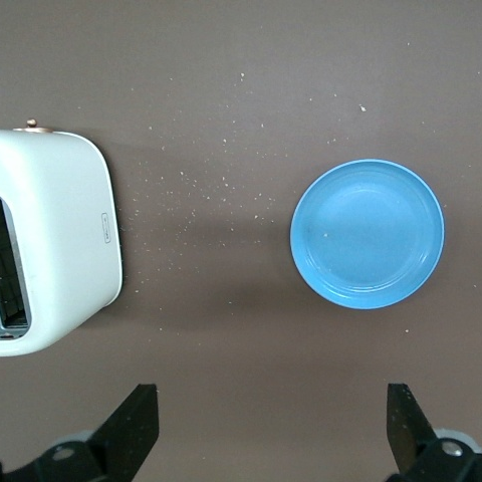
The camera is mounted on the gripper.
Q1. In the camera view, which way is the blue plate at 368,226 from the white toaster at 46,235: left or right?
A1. right

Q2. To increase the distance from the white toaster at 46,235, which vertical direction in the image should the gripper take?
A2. down

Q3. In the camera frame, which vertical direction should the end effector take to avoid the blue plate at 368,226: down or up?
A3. down

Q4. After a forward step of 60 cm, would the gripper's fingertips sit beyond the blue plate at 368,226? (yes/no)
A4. yes

